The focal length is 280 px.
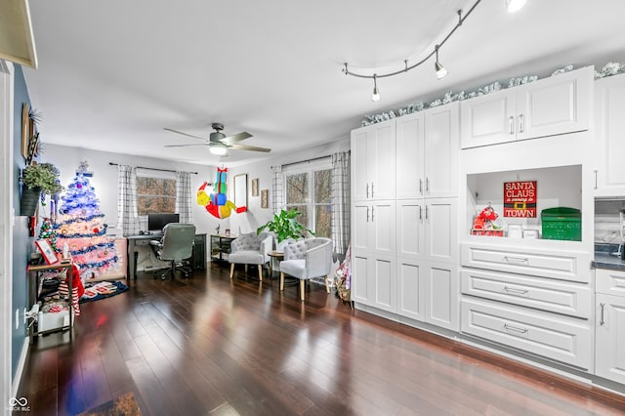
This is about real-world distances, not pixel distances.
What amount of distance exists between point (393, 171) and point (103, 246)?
15.3 ft

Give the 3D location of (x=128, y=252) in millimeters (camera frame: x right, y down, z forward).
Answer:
(-3499, 845, 5277)

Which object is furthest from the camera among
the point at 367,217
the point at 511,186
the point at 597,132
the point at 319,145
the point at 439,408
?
the point at 319,145

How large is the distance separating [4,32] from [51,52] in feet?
7.08

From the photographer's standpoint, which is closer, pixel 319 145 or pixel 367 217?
pixel 367 217

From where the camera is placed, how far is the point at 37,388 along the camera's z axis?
80.4 inches

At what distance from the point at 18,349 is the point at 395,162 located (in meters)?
3.84

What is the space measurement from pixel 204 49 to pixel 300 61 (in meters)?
0.74

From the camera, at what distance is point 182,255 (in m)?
5.37

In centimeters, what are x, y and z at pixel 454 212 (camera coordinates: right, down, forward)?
(142, 4, 277)

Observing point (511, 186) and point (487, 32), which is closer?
point (487, 32)

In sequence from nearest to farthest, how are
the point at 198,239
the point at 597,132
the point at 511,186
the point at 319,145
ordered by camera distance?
the point at 597,132, the point at 511,186, the point at 319,145, the point at 198,239

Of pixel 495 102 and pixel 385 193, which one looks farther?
pixel 385 193

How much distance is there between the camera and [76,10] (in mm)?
1680

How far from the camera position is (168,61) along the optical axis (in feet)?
7.42

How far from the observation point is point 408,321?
3.14 meters

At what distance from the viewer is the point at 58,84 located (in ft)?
8.67

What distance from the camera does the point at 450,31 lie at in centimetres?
188

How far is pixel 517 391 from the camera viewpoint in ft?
6.57

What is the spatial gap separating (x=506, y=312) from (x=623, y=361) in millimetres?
713

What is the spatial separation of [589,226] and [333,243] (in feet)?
10.2

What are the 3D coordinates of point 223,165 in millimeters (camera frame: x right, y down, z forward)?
(-2252, -1071, 6996)

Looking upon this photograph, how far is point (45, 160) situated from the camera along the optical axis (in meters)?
4.83
